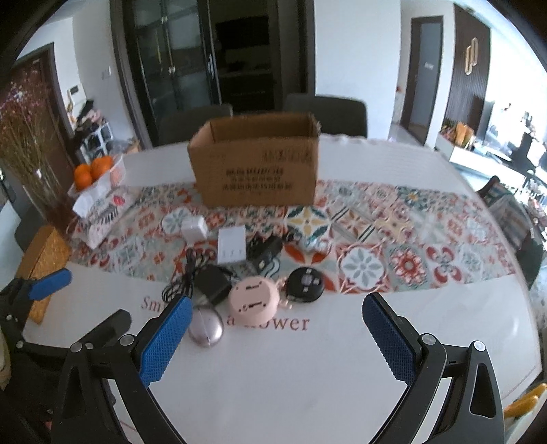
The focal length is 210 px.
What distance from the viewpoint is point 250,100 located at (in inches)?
113.96

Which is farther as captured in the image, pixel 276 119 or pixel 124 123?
pixel 124 123

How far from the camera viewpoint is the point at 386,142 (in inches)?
25.91

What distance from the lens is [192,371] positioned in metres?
0.230

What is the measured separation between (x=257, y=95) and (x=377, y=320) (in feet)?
11.730

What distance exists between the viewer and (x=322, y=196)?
17.69 inches

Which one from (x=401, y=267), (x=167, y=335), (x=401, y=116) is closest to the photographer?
(x=167, y=335)

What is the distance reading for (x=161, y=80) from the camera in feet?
3.961

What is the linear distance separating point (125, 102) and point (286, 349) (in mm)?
2109

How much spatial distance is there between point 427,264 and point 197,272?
1.349 ft

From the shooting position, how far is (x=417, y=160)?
57.4 centimetres

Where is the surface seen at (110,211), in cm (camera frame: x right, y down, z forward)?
(-41.9, -6.0, 41.0)

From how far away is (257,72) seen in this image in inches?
99.37

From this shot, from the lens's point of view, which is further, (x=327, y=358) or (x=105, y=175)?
(x=105, y=175)

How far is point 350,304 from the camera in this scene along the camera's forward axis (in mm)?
288

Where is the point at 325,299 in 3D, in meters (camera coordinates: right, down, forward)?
(0.073, 0.096, 0.297)

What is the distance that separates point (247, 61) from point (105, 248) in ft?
11.411

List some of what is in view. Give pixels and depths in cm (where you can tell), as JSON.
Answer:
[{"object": "white counter", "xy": [280, 372], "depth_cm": 23.1}, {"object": "coiled black cable", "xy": [210, 283]}, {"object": "patterned tile-print runner", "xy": [393, 246], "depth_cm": 35.2}, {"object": "white cube charger", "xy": [194, 227], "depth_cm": 35.1}, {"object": "white flat rectangular hub", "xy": [231, 249], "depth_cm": 34.6}, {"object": "silver oval mouse", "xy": [206, 329], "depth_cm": 24.7}]
